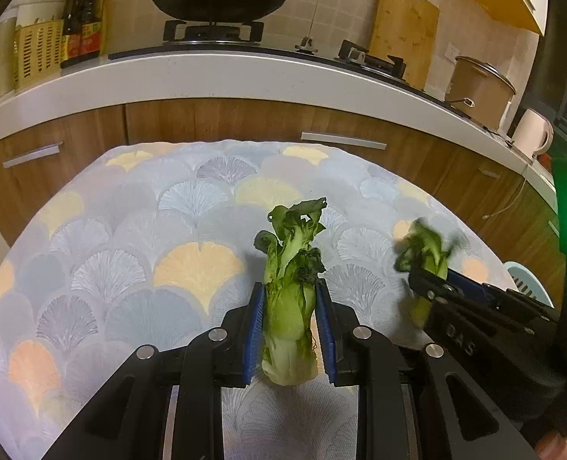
### i need the depth for the tablecloth near (134, 275)
Give it in millimetres.
Maybe 131mm.

### Which is closest to the camera between the bok choy stalk near (291, 303) and point (409, 147)?
Pretty sure it's the bok choy stalk near (291, 303).

### From where this photo was taken, how far away is point (97, 238)? Give it in millimetres.
It's about 139mm away.

### How much more distant than point (391, 193) is point (373, 164)? Give it in millimetres.
by 41mm

### How far does the camera sit from point (365, 374)? Give it in millimetres.
That's 60mm.

### I want to know how far the tablecloth near (134, 275) is from point (409, 147). Give it in millimetres.
About 425mm.

